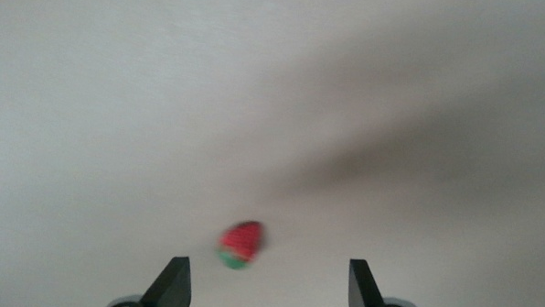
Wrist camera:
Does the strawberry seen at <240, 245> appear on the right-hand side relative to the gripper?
No.
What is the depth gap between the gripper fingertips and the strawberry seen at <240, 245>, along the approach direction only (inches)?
5.2 in or so.
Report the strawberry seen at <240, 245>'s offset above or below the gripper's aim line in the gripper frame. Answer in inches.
Move 1.7 in down.
